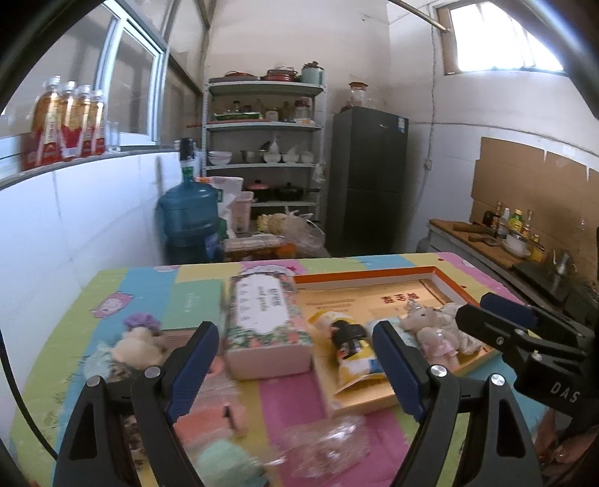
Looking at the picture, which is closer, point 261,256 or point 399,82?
point 261,256

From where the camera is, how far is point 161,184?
0.860 m

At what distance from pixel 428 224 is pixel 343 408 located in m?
1.268

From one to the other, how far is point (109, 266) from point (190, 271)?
11.40 inches

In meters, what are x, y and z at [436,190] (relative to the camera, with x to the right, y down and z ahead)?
(1.202, -0.615, 1.652)

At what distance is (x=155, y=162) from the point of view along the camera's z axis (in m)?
0.757

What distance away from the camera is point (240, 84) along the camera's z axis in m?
1.413

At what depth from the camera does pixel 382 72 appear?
5.872 feet

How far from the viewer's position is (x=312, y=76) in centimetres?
147.3

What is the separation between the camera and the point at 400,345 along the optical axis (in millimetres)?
88

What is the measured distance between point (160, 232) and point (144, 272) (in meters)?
0.552

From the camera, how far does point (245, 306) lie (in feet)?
0.811

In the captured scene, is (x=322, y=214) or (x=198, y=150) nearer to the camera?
(x=198, y=150)

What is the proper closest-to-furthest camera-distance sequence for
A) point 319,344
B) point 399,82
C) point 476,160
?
point 319,344
point 476,160
point 399,82

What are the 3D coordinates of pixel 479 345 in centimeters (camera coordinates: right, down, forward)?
(25.1, 11.5, 22.6)

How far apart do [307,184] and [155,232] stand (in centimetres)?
161.2

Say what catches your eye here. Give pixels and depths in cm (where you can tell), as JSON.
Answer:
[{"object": "dark fridge", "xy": [369, 180], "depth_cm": 179.9}, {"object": "floral tissue box", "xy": [268, 326], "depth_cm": 22.1}, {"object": "small plush toy", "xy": [137, 347], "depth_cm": 19.9}, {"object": "blue water jug", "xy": [189, 217]}, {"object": "crumpled clear plastic bag", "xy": [326, 446]}]

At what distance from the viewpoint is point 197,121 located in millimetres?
1734
